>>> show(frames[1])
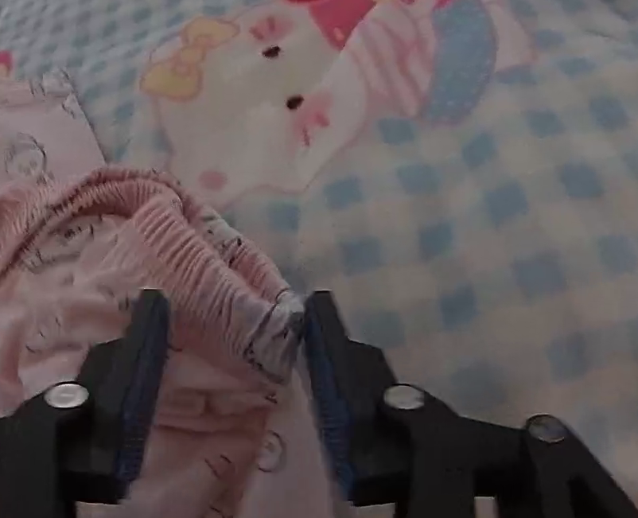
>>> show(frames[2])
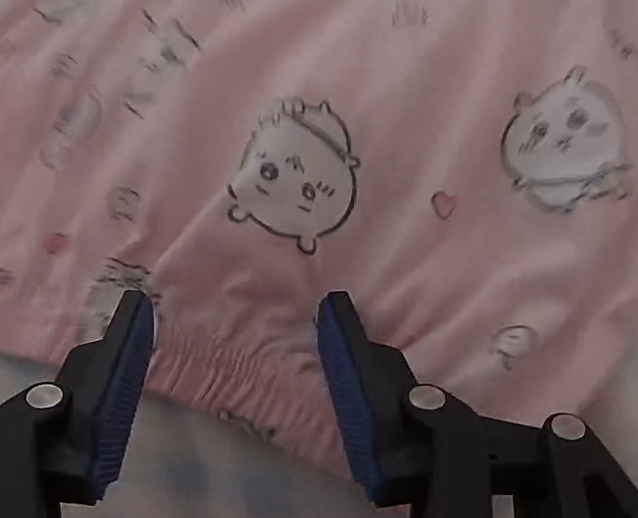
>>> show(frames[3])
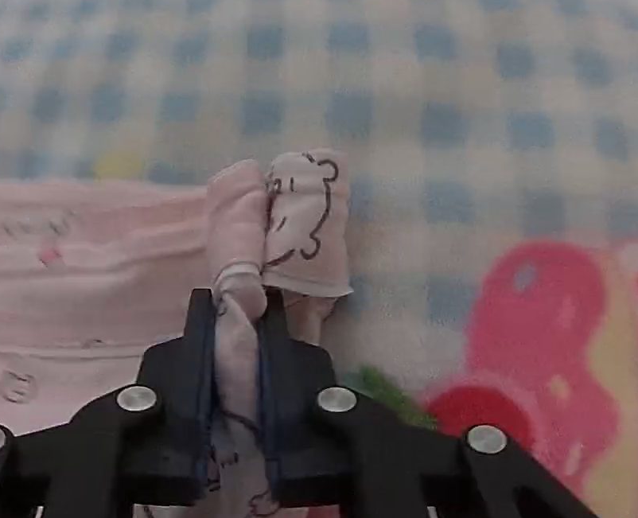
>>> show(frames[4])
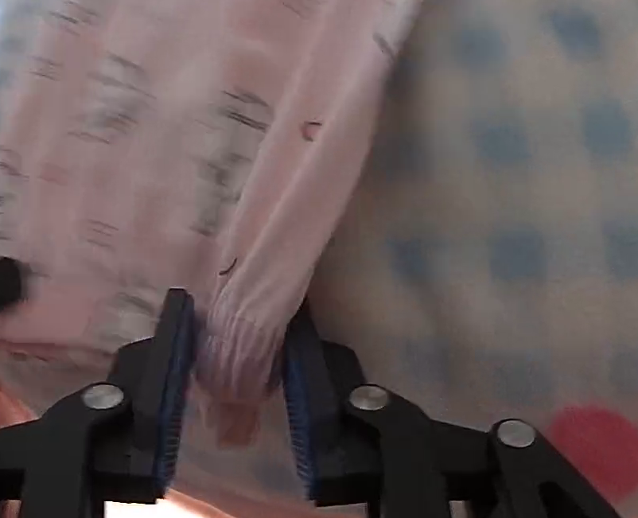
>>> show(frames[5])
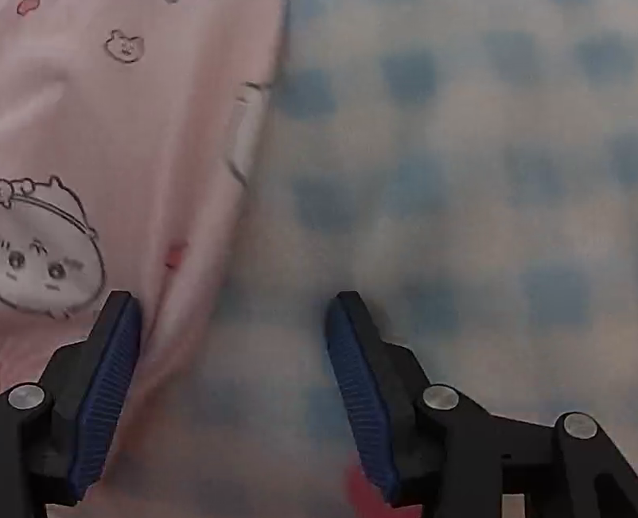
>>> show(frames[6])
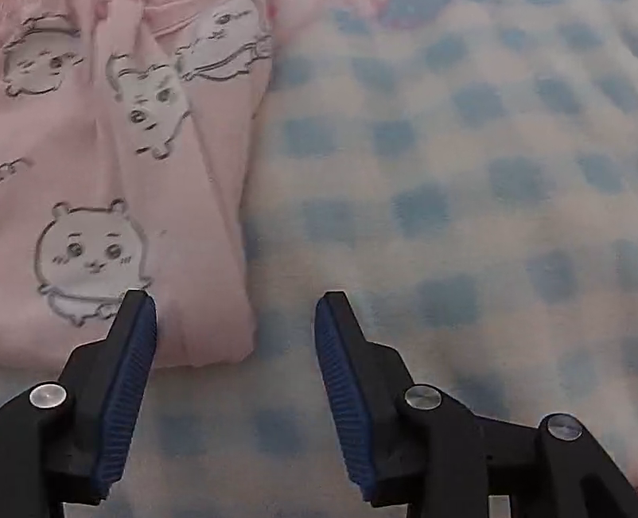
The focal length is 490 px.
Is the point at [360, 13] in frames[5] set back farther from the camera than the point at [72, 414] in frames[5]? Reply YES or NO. YES
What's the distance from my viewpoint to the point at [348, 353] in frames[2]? Roughly 0.104 meters.
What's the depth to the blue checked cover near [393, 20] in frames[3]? Looks like 0.161 meters.
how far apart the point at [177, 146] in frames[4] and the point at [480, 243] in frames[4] Close to 0.105 meters.
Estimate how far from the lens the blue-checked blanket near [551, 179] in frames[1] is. Close to 0.168 meters.
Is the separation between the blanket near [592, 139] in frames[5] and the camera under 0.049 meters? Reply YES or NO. NO
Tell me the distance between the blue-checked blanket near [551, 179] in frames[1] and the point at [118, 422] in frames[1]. The distance is about 0.162 meters.
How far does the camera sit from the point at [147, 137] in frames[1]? Approximately 0.247 meters.
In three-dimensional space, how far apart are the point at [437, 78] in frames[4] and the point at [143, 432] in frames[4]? Just about 0.124 meters.
